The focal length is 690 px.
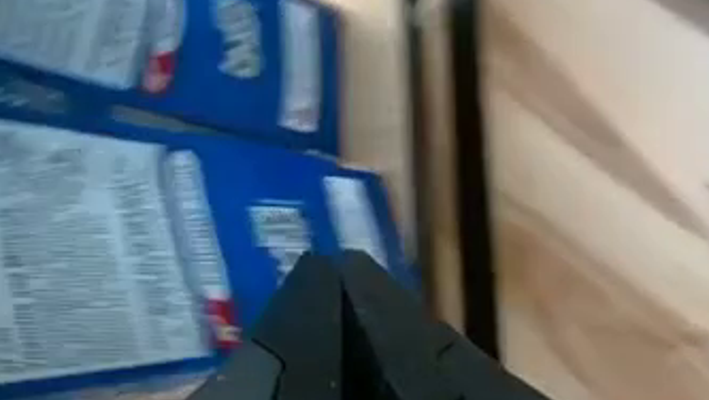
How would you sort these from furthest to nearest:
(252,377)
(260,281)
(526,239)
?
(526,239) → (260,281) → (252,377)

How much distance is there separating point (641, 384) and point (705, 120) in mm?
68

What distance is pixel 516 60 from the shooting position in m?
0.212

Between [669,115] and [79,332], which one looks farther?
[669,115]

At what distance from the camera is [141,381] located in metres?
0.114

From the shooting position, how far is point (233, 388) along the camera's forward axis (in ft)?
0.209

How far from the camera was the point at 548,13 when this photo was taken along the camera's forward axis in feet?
0.682

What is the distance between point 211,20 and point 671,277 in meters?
0.130

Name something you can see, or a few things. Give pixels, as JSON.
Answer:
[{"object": "blue box", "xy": [284, 235]}]

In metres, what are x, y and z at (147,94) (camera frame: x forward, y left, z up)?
(0.128, 0.040, 0.020)

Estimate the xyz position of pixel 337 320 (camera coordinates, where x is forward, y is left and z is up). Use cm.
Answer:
(8.2, 0.2, -1.4)

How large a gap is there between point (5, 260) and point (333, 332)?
58 mm

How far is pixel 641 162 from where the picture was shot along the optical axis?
7.53 inches

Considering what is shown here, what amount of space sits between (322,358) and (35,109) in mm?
75

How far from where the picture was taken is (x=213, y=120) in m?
0.142

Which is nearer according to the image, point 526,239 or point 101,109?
point 101,109

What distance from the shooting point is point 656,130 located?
190mm

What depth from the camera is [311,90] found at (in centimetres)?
17.1
